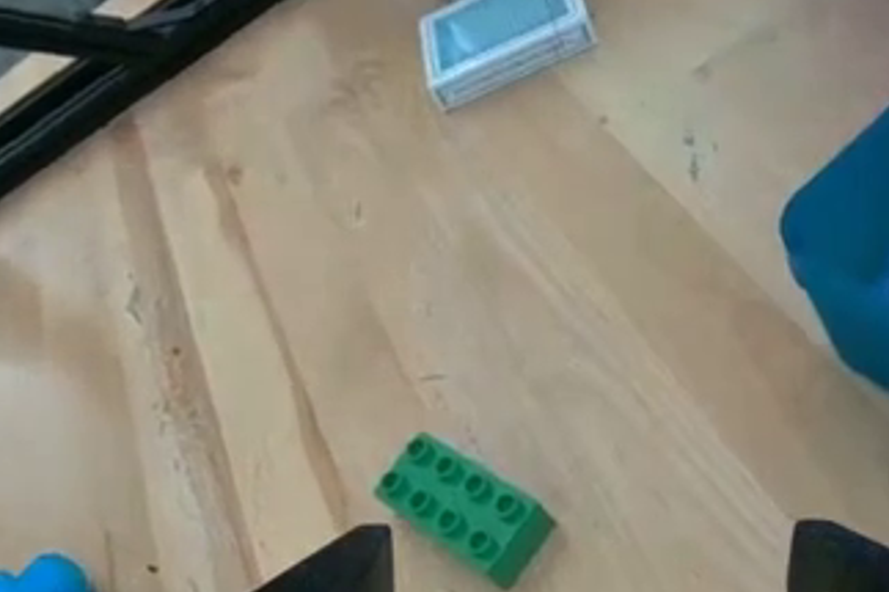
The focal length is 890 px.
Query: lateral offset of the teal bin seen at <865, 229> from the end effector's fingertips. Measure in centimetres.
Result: Measured left/right from the fingertips, the teal bin seen at <865, 229> sits 11.1 cm right.
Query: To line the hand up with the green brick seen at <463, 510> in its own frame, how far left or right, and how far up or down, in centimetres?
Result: To line the gripper up with the green brick seen at <463, 510> in its own frame, it should move 2.5 cm left and 9.4 cm down.
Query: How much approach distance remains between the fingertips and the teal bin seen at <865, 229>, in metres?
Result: The approach-axis offset between the TCP and the teal bin seen at <865, 229> is 0.203 m.
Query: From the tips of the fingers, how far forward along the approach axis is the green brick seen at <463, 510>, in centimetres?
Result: The approach-axis offset between the TCP and the green brick seen at <463, 510> is 19.4 cm.
